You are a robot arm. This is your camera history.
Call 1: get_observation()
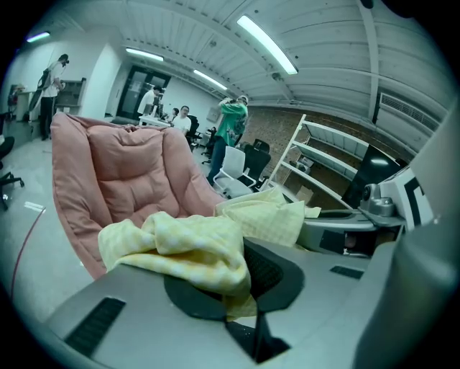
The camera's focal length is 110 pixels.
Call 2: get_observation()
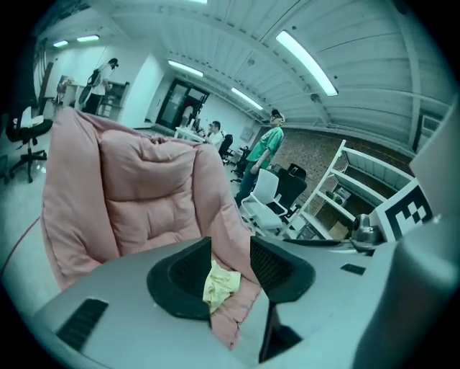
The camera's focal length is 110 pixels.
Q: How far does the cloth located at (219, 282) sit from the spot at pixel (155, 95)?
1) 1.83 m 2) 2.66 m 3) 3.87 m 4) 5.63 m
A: 4)
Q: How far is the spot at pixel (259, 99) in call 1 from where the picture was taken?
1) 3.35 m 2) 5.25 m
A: 1)
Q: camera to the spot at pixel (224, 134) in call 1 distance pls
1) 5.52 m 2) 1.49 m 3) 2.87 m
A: 2)
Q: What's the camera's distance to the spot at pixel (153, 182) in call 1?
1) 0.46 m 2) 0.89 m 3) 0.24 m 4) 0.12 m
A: 1)
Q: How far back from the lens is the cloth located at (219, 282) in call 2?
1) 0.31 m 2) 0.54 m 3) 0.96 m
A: 1)
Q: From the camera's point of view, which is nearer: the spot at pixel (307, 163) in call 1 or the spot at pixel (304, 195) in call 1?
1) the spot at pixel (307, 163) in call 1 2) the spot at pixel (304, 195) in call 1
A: 2)
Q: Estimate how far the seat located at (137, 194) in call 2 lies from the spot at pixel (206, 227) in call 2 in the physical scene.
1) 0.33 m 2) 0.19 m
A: 1)
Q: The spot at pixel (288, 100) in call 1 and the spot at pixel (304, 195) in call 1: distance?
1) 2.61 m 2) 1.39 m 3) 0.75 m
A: 1)
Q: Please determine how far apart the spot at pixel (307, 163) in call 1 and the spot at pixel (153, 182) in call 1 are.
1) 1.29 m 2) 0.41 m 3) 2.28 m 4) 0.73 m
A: 3)
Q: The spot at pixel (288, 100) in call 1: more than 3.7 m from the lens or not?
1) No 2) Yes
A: 1)
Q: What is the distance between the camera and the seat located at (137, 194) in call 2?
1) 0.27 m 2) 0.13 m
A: 1)
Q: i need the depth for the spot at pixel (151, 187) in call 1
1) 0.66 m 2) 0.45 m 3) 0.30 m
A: 2)
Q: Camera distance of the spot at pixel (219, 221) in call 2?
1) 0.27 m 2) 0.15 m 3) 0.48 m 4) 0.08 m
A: 3)
